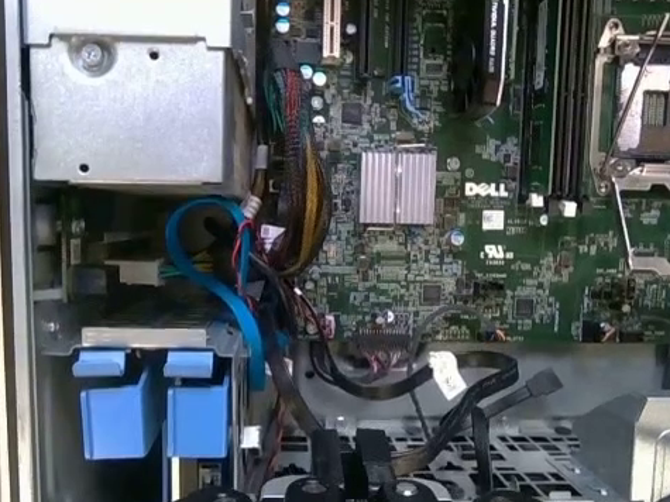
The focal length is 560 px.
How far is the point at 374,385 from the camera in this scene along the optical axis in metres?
0.34

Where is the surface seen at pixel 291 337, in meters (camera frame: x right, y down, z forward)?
(-0.026, 0.051, 0.323)

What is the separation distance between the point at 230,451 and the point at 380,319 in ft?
0.47

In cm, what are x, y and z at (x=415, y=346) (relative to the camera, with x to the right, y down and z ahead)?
(4.6, 5.6, 32.6)

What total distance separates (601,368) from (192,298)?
264 mm

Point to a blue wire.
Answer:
[236, 305]

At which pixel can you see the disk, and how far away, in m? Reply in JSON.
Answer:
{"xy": [120, 422], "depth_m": 0.192}

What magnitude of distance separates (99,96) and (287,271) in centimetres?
12.3

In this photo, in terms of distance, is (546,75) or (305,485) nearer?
(305,485)

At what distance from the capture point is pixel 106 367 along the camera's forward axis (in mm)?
185

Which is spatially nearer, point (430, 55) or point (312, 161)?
point (312, 161)

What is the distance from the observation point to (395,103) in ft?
1.08

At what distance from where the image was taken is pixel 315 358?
33.4 centimetres

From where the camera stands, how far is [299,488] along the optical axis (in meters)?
0.11

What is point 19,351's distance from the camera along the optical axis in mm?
175

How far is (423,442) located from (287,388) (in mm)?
141

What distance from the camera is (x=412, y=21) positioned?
0.33m

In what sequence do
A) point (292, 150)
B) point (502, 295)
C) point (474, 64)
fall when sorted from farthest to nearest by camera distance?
point (502, 295) > point (474, 64) > point (292, 150)

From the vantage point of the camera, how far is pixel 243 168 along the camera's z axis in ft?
0.87
